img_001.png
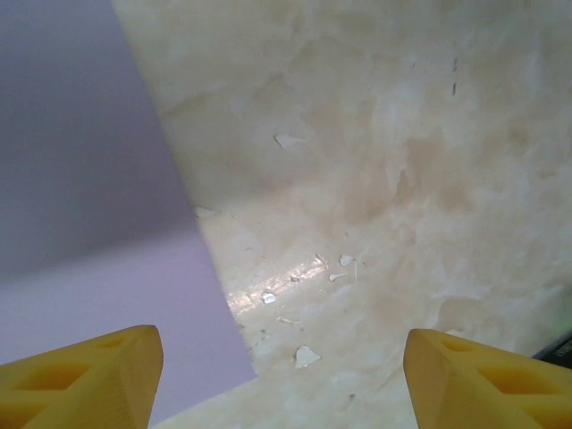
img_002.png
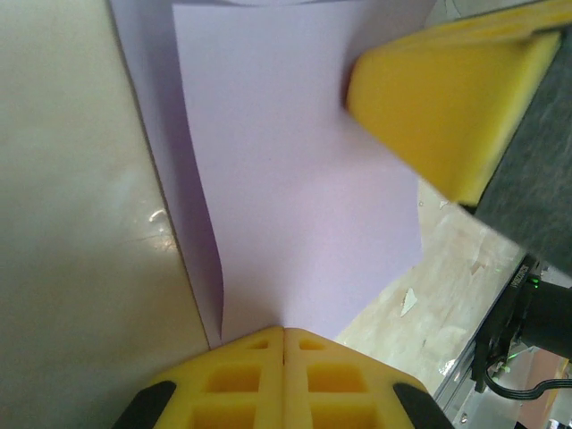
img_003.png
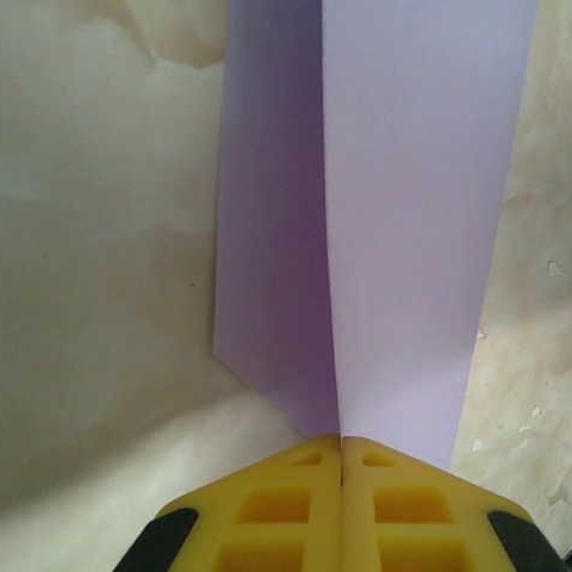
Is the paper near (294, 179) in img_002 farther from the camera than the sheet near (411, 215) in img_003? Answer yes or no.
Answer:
no
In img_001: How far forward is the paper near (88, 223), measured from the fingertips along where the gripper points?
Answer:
5.6 centimetres
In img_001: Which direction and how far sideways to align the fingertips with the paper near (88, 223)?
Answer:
left by 7.8 centimetres
